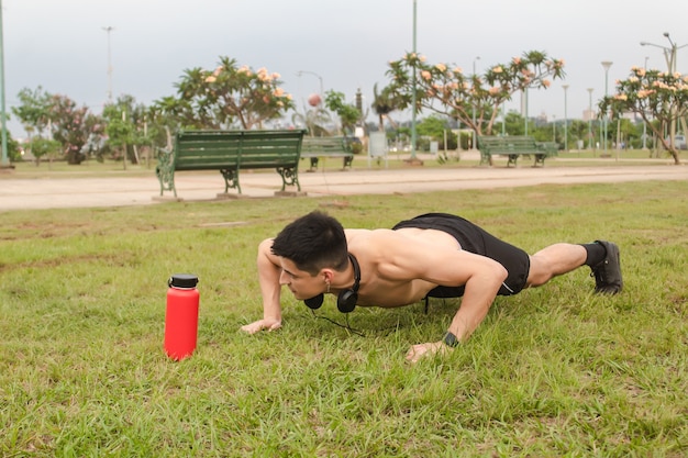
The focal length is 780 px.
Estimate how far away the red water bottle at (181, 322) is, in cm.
311.5
